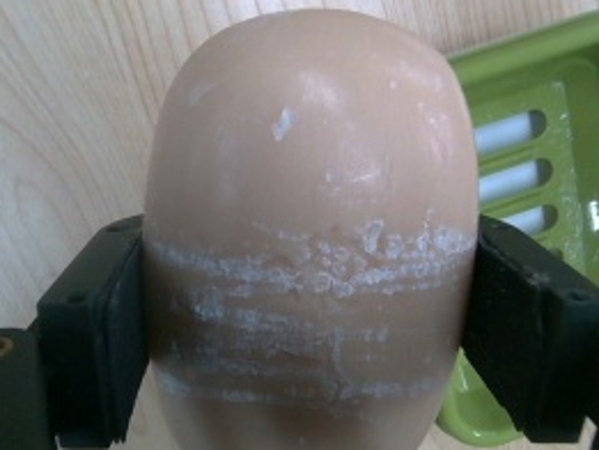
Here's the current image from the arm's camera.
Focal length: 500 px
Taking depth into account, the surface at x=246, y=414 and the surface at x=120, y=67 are 12 cm apart.
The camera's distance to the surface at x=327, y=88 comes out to 7 cm.
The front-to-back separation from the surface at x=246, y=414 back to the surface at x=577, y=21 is 6 cm.
